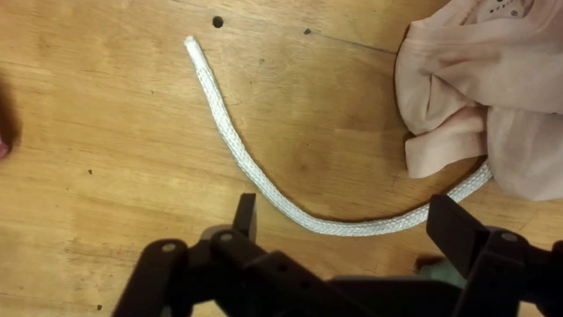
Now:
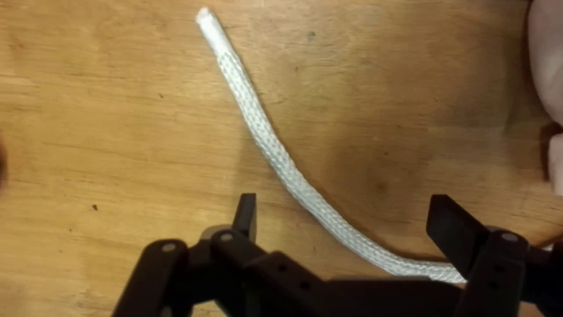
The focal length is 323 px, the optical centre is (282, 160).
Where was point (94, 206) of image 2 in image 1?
[89, 170]
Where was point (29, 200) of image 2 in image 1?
[35, 163]
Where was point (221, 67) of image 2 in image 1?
[199, 76]
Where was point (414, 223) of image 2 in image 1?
[324, 194]
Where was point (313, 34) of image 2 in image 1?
[263, 60]
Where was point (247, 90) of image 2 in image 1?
[215, 94]
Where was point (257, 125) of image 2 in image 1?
[220, 118]
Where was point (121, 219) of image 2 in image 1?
[110, 181]
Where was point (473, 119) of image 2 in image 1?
[363, 126]
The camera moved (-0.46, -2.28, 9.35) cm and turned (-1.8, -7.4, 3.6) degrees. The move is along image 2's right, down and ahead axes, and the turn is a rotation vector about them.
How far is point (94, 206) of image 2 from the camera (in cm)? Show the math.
Match in image 1: (89, 170)
Lens distortion: small
Corrected for the turn = (89, 170) rotated by (1.8, 7.4, -3.6) degrees = (143, 170)
Disparity in x = 143 - 94 = 49 px
Pixels from centre = 143 - 282 = -139 px
Depth = (focal length × move right - pixels from centre × move ahead) / disparity = (323 × (-0.46) - (-139) × 9.35) / 49 = (-148.58 - (-1299.65)) / 49 = 1151.07 / 49 = 23.5 cm
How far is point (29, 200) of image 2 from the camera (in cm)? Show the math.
Match in image 1: (35, 163)
Lens distortion: small
Corrected for the turn = (35, 163) rotated by (1.8, 7.4, -3.6) degrees = (96, 166)
Disparity in x = 96 - 29 = 67 px
Pixels from centre = 96 - 282 = -186 px
Depth = (focal length × move right - pixels from centre × move ahead) / disparity = (323 × (-0.46) - (-186) × 9.35) / 67 = (-148.58 - (-1739.1)) / 67 = 1590.52 / 67 = 23.7 cm
